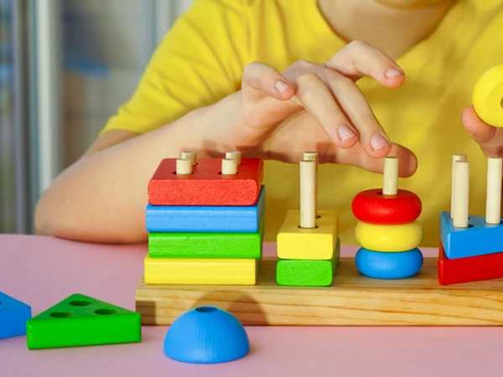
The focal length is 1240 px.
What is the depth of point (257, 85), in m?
0.74
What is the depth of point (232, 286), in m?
0.68
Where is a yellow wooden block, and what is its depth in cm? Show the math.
Location: (201, 271)
Endpoints: (144, 271), (259, 271)
Apparent span = 259 - 144 = 115 px
Physical span ≈ 6.3 cm
Depth = focal length * physical span / apparent span = 1240 * 6.3 / 115 = 67.9 cm
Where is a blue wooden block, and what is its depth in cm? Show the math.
Location: (206, 218)
Endpoints: (147, 220), (262, 215)
Apparent span = sqrt((262 - 147)^2 + (220 - 215)^2) = 115 px
Physical span ≈ 6.3 cm
Depth = focal length * physical span / apparent span = 1240 * 6.3 / 115 = 67.9 cm
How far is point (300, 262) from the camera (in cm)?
67.8
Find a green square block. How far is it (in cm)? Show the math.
Location: (206, 245)
Endpoints: (148, 245), (262, 244)
Apparent span = sqrt((262 - 148)^2 + (245 - 244)^2) = 114 px
Physical span ≈ 6.2 cm
Depth = focal length * physical span / apparent span = 1240 * 6.2 / 114 = 67.4 cm
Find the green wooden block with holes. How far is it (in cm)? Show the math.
Location: (83, 324)
Endpoints: (26, 327), (139, 321)
Apparent span = sqrt((139 - 26)^2 + (327 - 321)^2) = 113 px
Physical span ≈ 5.8 cm
Depth = focal length * physical span / apparent span = 1240 * 5.8 / 113 = 63.6 cm
